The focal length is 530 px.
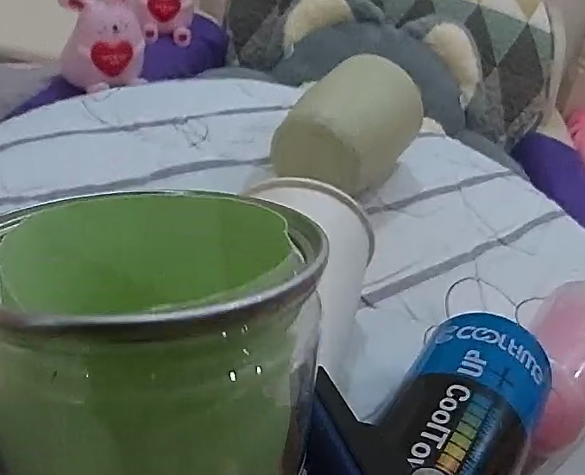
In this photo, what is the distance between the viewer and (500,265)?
34.2cm

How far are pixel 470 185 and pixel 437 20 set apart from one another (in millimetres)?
620

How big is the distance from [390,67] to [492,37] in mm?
730

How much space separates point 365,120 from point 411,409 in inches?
7.56

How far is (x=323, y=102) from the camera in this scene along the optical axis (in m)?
0.318

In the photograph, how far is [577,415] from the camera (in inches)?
8.16

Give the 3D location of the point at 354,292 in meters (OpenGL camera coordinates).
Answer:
(0.026, -0.023, -0.223)

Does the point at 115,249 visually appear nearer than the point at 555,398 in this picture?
Yes

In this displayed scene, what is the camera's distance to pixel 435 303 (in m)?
0.298

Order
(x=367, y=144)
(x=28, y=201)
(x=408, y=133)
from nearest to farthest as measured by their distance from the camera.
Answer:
(x=28, y=201), (x=367, y=144), (x=408, y=133)

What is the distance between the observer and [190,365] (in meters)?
0.068

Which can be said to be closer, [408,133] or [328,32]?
[408,133]

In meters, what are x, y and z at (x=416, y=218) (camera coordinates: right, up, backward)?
(0.085, 0.013, -0.356)

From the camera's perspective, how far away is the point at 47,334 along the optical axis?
62 mm

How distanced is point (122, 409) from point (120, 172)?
26.6cm

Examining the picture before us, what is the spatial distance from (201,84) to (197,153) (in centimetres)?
10.8

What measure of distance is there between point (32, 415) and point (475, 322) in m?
0.186

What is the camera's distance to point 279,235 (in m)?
0.099

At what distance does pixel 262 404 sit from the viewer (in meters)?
0.078

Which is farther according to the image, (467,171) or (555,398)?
(467,171)

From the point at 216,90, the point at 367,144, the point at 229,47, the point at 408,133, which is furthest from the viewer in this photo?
the point at 229,47

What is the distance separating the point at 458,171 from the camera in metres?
0.423

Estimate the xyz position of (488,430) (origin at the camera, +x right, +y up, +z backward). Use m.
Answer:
(0.071, -0.063, -0.166)
